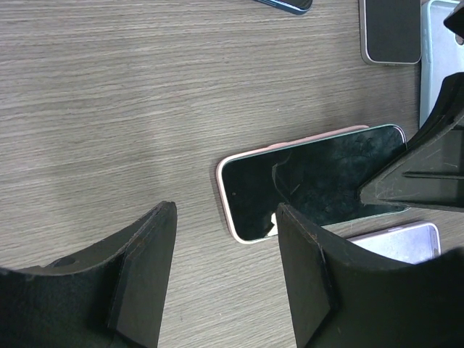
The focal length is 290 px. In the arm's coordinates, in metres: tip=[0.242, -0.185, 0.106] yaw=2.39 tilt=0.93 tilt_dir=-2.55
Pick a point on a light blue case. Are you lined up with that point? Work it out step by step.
Light blue case: pixel (442, 52)
Spot straight below the gripper: (195, 199)
Error right in the image ≈ 0.269 m
Error up in the image ≈ 0.156 m
Image right, in the arm's axes = (cos(yaw), sin(yaw)) = (cos(2.39), sin(2.39)) = (-0.731, 0.683)
Image up, in the arm's axes = (-sin(yaw), cos(yaw)) = (-0.683, -0.731)
Move = error right × image right + error up × image up = 0.269 × (-0.731, 0.683) + 0.156 × (-0.683, -0.731) = (-0.303, 0.070) m
Goal = tip + move = (0.242, -0.185) + (-0.303, 0.070) = (-0.061, -0.115) m
Length of the move = √((-0.303)² + 0.070²) = 0.311 m
Lined up (within 0.02 m)? 0.311 ≥ 0.02, so no
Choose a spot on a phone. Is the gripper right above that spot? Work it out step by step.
Phone: pixel (388, 22)
Spot straight below the gripper: (195, 199)
Error right in the image ≈ 0.192 m
Error up in the image ≈ 0.174 m
Image right, in the arm's axes = (cos(yaw), sin(yaw)) = (cos(2.39), sin(2.39)) = (-0.731, 0.683)
Image up, in the arm's axes = (-sin(yaw), cos(yaw)) = (-0.683, -0.731)
Move = error right × image right + error up × image up = 0.192 × (-0.731, 0.683) + 0.174 × (-0.683, -0.731) = (-0.259, 0.004) m
Goal = tip + move = (0.242, -0.185) + (-0.259, 0.004) = (-0.017, -0.181) m
Length of the move = √((-0.259)² + 0.004²) = 0.259 m
Lined up (within 0.02 m)? 0.259 ≥ 0.02, so no
